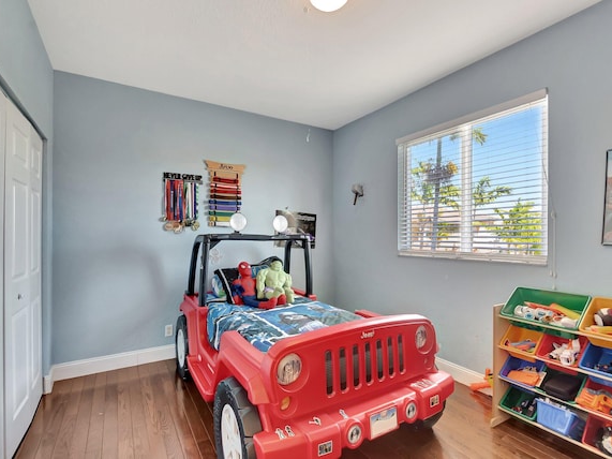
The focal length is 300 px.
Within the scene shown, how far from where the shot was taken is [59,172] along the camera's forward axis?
266cm

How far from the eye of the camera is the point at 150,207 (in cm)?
305

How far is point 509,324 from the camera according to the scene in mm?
2248

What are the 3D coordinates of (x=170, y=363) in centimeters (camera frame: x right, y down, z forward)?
(-139, 137, 306)

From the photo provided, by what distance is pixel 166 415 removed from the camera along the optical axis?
7.09 feet

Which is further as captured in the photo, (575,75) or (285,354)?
(575,75)

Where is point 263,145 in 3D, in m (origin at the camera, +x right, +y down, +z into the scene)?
(-0.54, -1.04, 3.73)

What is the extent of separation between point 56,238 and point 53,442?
1.62 m

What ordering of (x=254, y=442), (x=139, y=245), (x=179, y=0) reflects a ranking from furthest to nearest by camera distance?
(x=139, y=245) → (x=179, y=0) → (x=254, y=442)

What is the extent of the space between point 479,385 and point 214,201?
300 centimetres

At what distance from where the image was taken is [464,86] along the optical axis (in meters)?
2.70

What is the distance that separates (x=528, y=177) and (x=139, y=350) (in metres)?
3.76

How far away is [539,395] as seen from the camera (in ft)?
6.65

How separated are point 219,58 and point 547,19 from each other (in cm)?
238

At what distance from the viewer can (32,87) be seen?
1.99 m

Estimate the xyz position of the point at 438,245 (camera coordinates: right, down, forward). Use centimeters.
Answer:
(126, 15, 293)

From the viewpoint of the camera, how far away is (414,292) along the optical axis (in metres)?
3.11

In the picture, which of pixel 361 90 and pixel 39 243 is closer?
pixel 39 243

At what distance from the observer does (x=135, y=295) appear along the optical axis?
2.98m

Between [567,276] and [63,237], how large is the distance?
13.1ft

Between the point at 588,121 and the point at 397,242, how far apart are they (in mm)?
1749

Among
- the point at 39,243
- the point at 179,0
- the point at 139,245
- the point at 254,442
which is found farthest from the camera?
the point at 139,245

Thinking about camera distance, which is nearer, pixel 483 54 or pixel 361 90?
pixel 483 54
